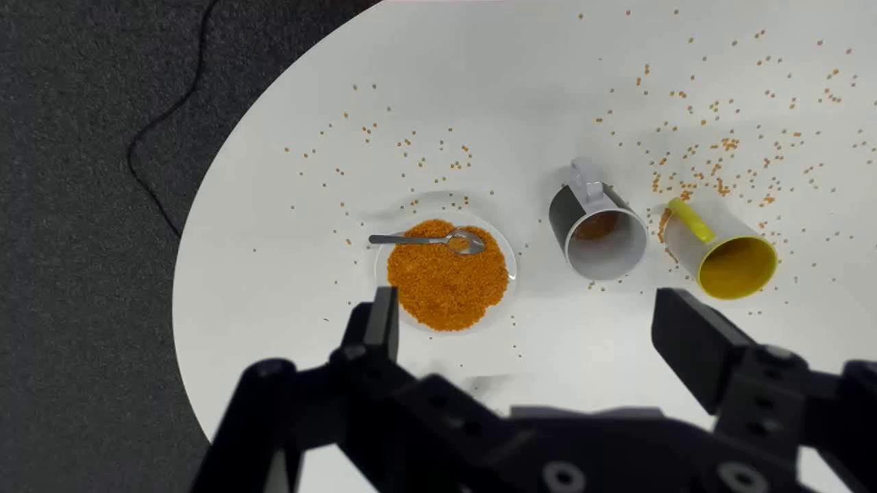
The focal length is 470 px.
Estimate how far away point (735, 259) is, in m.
0.555
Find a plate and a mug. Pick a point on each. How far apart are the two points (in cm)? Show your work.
Plate: pixel (461, 220), depth ~ 58.5 cm
Mug: pixel (729, 268), depth ~ 55.4 cm
Offset in the image plane ~ 32.0 cm
Depth offset = 58.5 - 55.4 = 3.1 cm
Straight-line distance = sqrt(offset in the image plane**2 + depth offset**2) = sqrt(32.0**2 + 3.1**2) = 32.1 cm
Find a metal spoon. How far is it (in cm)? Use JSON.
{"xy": [379, 238], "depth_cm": 58.4}
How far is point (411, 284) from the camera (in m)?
0.628
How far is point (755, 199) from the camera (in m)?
0.568
